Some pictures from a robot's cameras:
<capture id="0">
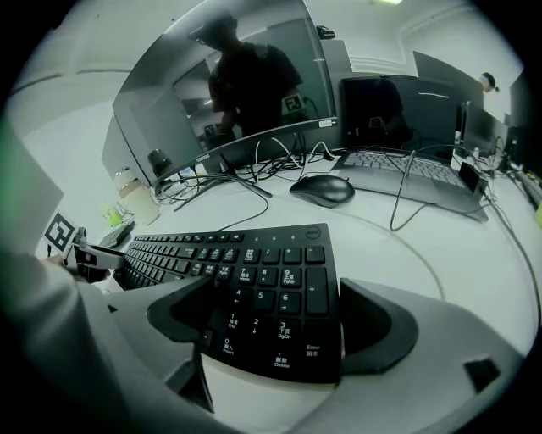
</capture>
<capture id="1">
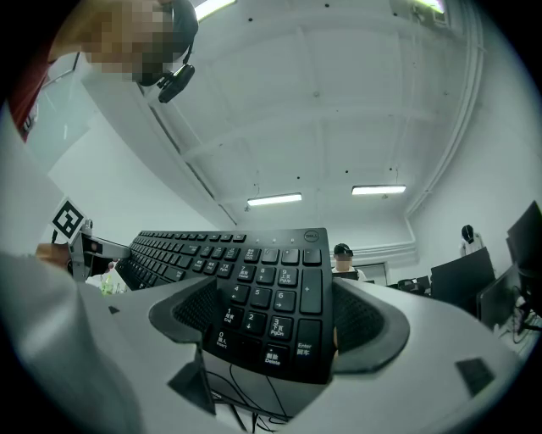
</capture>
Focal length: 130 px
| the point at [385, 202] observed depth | 109.6 inches |
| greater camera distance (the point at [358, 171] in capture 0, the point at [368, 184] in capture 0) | The point at [358, 171] in capture 0 |
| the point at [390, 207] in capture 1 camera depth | 112.1 inches |
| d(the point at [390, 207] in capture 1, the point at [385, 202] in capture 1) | 12.5 inches |
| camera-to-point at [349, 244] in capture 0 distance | 5.2 inches |
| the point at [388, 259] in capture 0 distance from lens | 4.1 inches |
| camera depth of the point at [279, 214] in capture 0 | 8.0 inches |
